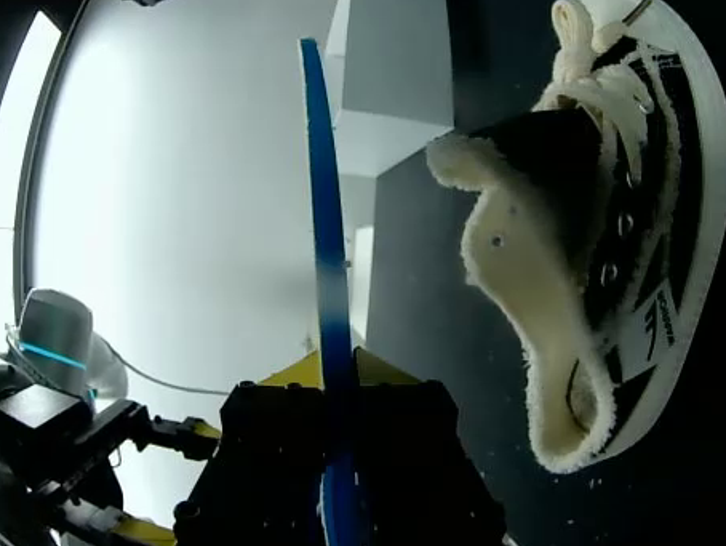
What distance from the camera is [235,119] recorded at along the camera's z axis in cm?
138.0

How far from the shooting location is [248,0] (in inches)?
51.28

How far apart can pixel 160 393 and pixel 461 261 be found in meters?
1.70

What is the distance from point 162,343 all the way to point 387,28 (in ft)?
5.25

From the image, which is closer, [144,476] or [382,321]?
[382,321]

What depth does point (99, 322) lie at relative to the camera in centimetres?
132.3

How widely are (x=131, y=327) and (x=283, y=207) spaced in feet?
3.19

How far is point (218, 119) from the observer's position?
1.36 metres

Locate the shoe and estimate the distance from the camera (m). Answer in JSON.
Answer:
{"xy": [597, 253], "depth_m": 0.088}

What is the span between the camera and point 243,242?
1452mm

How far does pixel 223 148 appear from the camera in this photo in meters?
1.38

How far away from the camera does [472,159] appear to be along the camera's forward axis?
0.10m

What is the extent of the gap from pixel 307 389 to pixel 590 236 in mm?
94

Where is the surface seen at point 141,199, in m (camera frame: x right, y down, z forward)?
(-1.048, -0.322, 1.323)

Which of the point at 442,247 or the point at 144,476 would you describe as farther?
the point at 144,476

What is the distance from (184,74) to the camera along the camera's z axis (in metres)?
1.29

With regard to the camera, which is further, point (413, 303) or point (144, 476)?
point (144, 476)

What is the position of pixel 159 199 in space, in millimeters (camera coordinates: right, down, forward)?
(-951, -322, 1343)
